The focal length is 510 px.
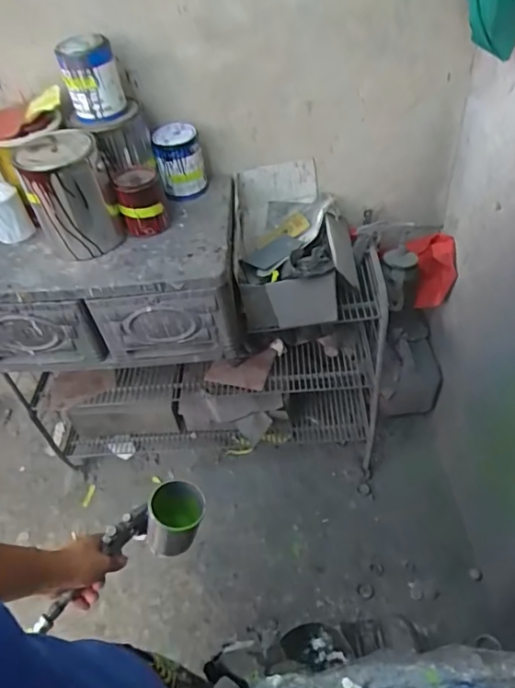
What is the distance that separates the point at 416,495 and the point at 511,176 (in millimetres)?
935

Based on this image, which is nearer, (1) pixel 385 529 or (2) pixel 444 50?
(2) pixel 444 50

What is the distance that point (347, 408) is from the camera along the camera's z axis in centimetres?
159.6

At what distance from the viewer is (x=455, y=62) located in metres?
1.092

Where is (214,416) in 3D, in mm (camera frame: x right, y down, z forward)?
(-126, 214, 1503)

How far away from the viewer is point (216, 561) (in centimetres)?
146.0

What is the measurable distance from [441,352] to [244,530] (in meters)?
0.821

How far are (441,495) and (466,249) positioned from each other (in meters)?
0.698

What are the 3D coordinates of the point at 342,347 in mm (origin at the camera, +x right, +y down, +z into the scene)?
(247, 11, 1476)

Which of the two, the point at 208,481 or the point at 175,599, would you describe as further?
the point at 208,481

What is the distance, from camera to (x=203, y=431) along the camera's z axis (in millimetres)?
1606

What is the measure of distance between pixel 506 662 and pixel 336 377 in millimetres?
1068

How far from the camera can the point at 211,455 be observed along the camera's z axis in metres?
1.654

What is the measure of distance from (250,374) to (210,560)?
551mm

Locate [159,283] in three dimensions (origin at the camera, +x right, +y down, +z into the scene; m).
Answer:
(-0.192, -0.119, 1.005)

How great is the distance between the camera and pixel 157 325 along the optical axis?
1.084m

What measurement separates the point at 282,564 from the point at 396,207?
40.88 inches

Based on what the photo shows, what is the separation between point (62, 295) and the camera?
3.330 ft

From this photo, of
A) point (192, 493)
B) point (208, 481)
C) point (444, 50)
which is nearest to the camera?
point (192, 493)

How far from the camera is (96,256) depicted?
106.3cm

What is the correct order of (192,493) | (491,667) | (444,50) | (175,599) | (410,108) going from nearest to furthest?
(491,667) < (192,493) < (444,50) < (410,108) < (175,599)

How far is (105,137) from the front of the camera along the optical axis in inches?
39.91

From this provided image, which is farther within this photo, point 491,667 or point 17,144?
point 17,144
